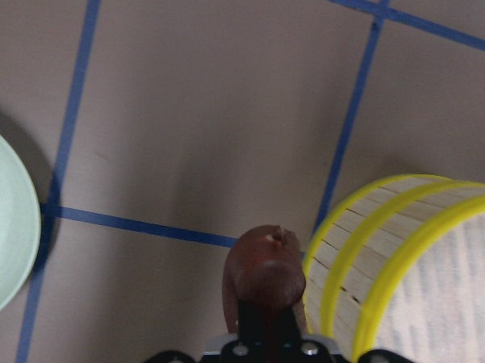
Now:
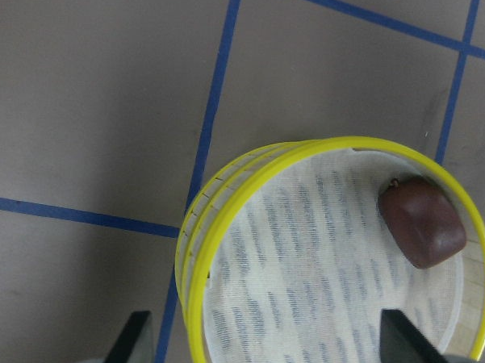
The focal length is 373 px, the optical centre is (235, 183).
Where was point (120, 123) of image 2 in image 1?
[260, 155]
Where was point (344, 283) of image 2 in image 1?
[476, 318]
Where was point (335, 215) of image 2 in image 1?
[475, 257]
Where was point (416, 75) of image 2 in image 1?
out of view
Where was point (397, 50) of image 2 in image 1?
out of view
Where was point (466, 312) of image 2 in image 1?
out of view
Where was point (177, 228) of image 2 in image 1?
[303, 252]
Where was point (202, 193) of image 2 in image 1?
[333, 222]
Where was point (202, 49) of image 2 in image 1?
[337, 85]
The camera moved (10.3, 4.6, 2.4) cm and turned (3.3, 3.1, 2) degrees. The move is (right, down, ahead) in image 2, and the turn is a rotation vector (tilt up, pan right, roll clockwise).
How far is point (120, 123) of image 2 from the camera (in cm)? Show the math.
In image 1: (260, 155)
Lens distortion: small
Corrected for the turn = (260, 155) rotated by (-3.3, -3.1, -2) degrees = (239, 176)
Shift in x = 239 - 120 = 119 px
Pixels from centre = 239 - 235 = 4 px
Depth = (focal length × move right - pixels from centre × move ahead) / shift = (373 × 10.3 - 4 × 2.4) / 119 = (3841.9 - 9.6) / 119 = 3832.3 / 119 = 32.2 cm
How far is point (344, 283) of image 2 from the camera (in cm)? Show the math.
In image 1: (476, 318)
Lens distortion: small
Corrected for the turn = (476, 318) rotated by (-3.3, -3.1, -2) degrees = (458, 330)
Shift in x = 458 - 344 = 114 px
Pixels from centre = 458 - 235 = 223 px
Depth = (focal length × move right - pixels from centre × move ahead) / shift = (373 × 10.3 - 223 × 2.4) / 114 = (3841.9 - 535.2) / 114 = 3306.7 / 114 = 29.0 cm
